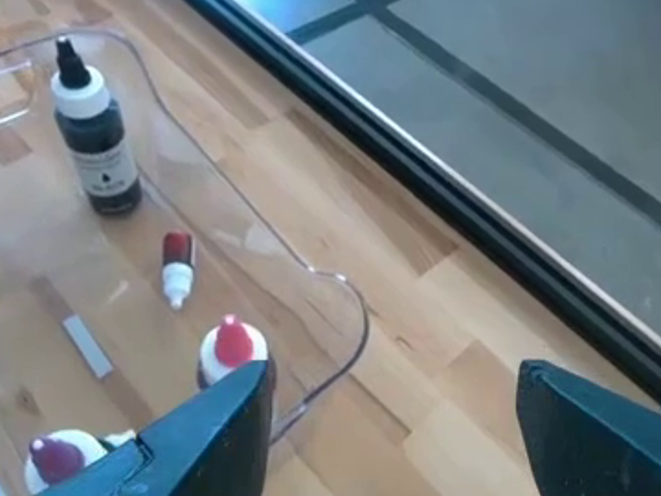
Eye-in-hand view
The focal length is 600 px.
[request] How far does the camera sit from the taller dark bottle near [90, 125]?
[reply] 33 cm
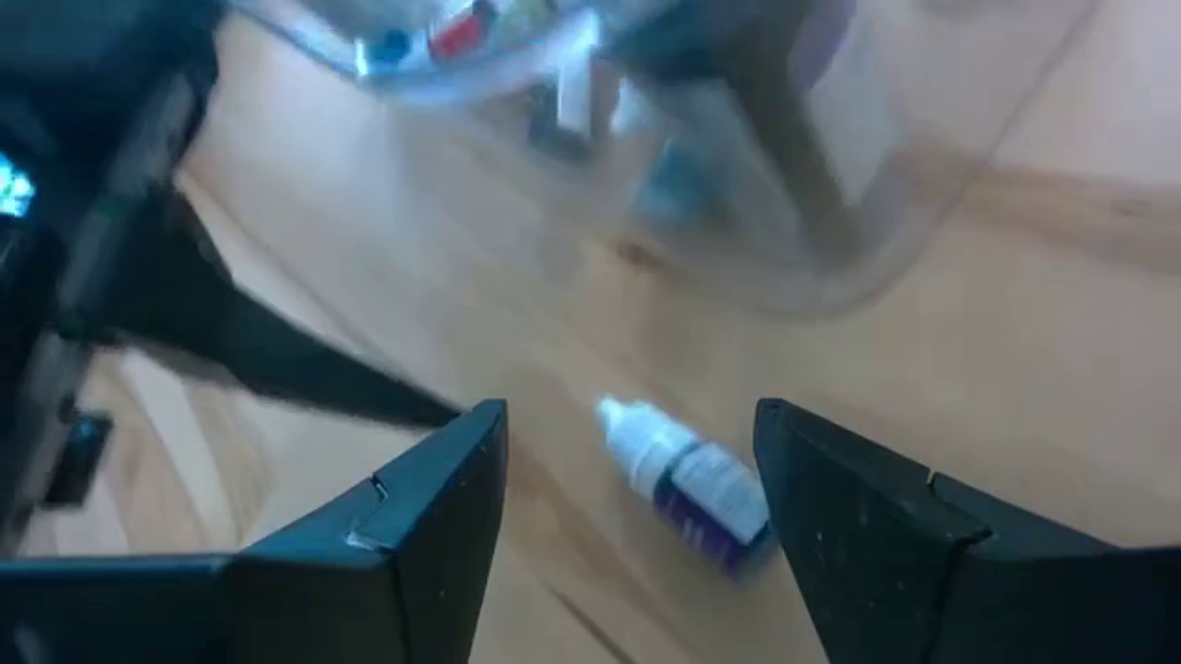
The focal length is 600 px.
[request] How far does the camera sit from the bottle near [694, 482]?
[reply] 12 cm
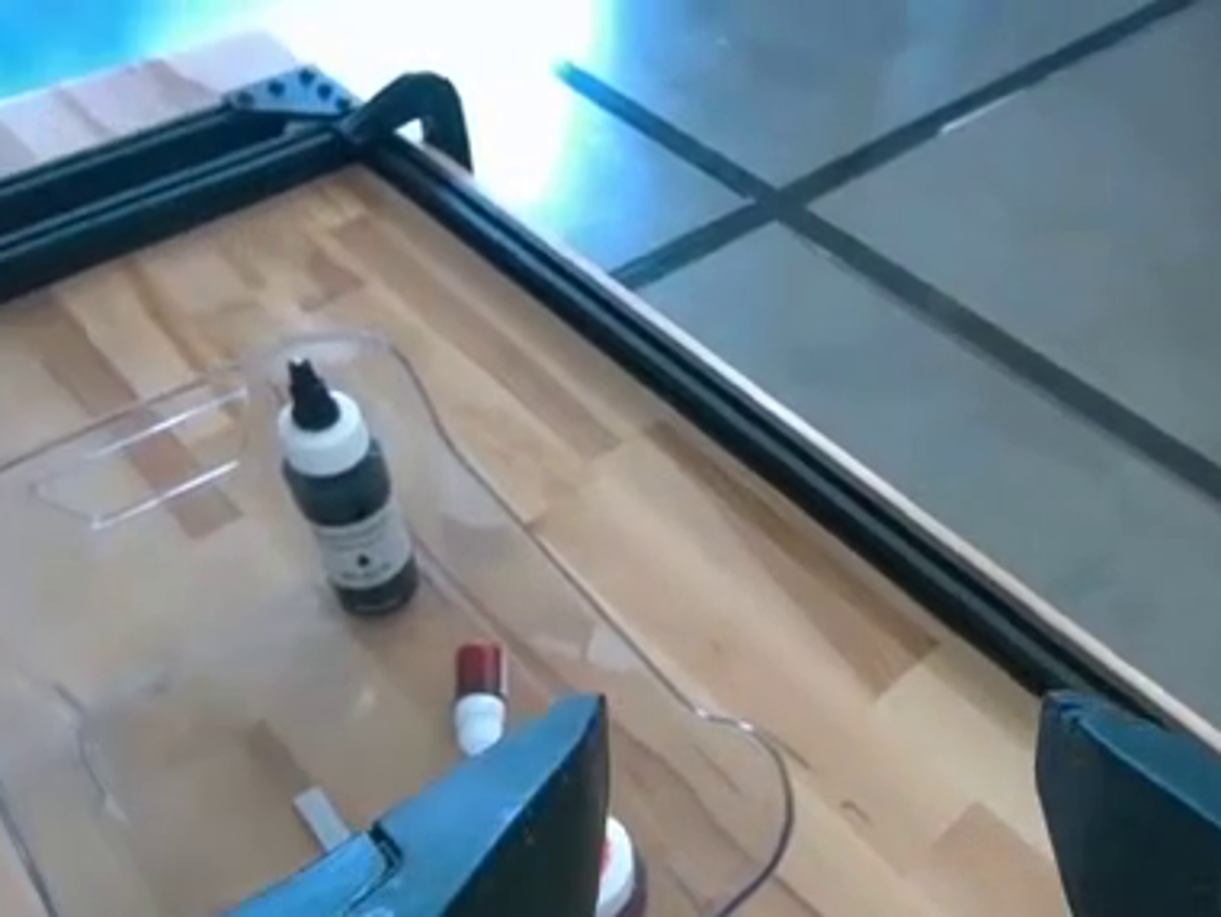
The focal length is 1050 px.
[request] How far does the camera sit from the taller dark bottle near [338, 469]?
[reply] 36 cm
